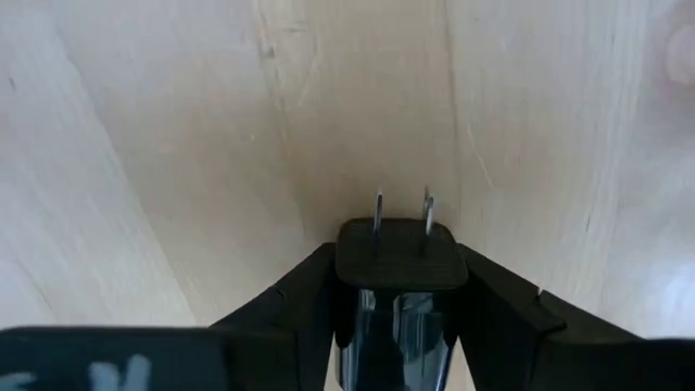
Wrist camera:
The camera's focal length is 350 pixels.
### How far is pixel x=441, y=122 from where the picture was taken?
A. 15.2 cm
B. 9.5 cm
B

### Camera distance of pixel x=307, y=301?
A. 3.9 cm
B. 6.8 cm
C. 11.9 cm
D. 20.9 cm
B

### does pixel x=50, y=158 exceed 4.6 cm in distance from the camera
A. Yes
B. No
A

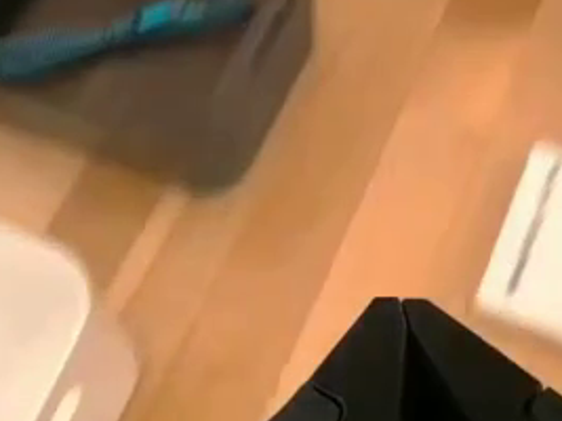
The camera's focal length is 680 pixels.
### How far is pixel x=485, y=350 from where the picture was taken?
A. 13.8 cm
B. 8.4 cm
B

### Camera distance of pixel x=537, y=386?
A. 13.8 cm
B. 7.4 cm
B

### does pixel x=335, y=186 exceed 14 cm in distance from the camera
A. No
B. Yes
B

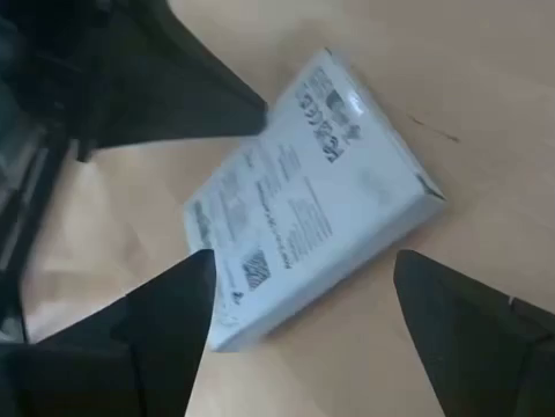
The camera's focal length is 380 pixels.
### How far is pixel x=137, y=51 from where the picture was taken?
A. 19.4 cm
B. 13.6 cm
C. 39.4 cm
D. 27.6 cm
B

### Camera distance of pixel x=531, y=396?
A. 6.0 cm
B. 3.6 cm
A

### does pixel x=35, y=43 exceed 6 cm in distance from the camera
A. Yes
B. No
A

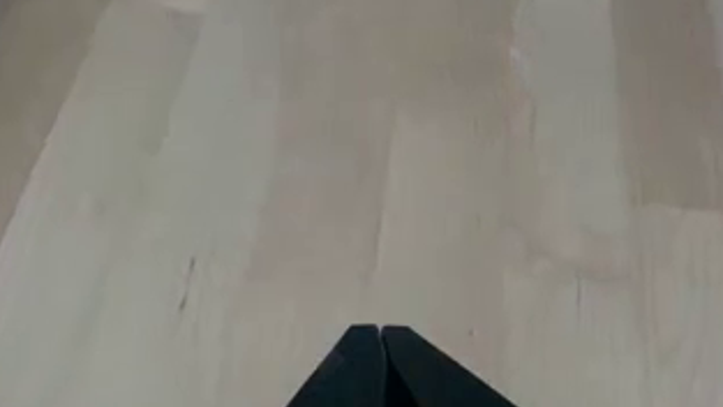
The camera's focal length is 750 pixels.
### How far is pixel x=213, y=403 from where the picture was taken?
A. 13.8 cm
B. 24.9 cm
C. 80.7 cm
D. 44.8 cm
B

### Camera distance of pixel x=345, y=75?
A. 55.9 cm
B. 89.5 cm
C. 34.9 cm
D. 143.4 cm
C

### does pixel x=312, y=391 exceed 4 cm in distance from the camera
A. Yes
B. No
A

